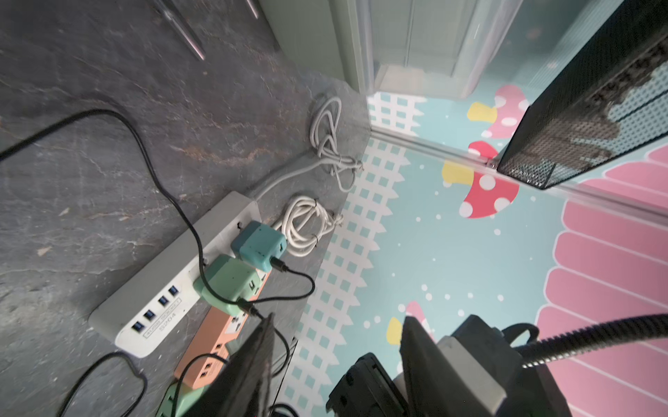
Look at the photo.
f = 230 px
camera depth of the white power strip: 196 mm
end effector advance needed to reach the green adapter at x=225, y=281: 102 mm
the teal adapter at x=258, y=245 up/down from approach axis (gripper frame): Down by 64 mm
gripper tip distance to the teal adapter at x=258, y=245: 178 mm
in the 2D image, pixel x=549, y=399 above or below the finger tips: Below
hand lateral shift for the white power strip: Left by 147 mm
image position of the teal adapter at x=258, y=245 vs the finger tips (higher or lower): Higher
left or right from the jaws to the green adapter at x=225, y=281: Left
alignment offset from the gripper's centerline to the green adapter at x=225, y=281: Left by 105 mm and down by 74 mm
